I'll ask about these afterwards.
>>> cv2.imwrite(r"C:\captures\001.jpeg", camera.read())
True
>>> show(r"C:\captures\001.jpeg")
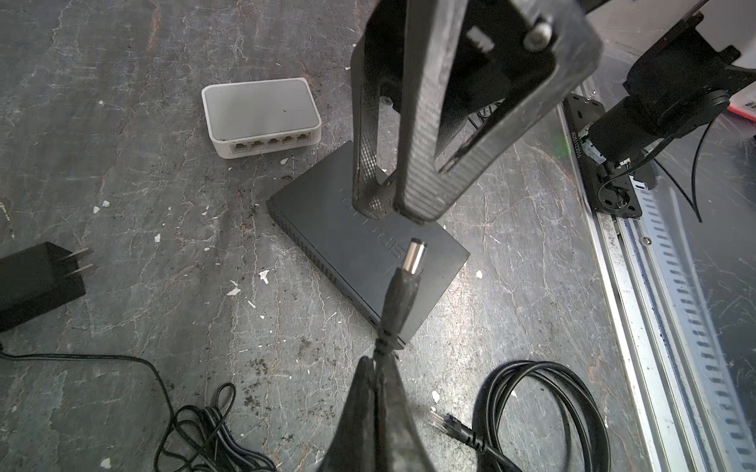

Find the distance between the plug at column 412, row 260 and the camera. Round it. Looks like 8 centimetres.
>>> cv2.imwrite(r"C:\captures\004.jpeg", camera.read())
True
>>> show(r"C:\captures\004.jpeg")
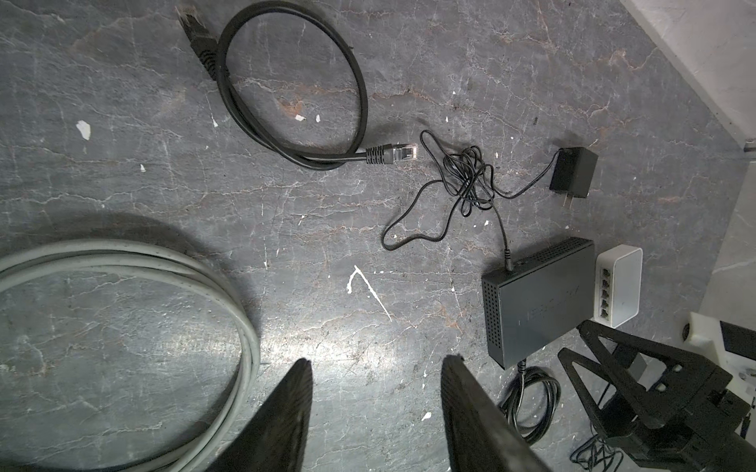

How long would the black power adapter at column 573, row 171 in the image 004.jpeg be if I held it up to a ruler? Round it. Best guess, 7 centimetres.
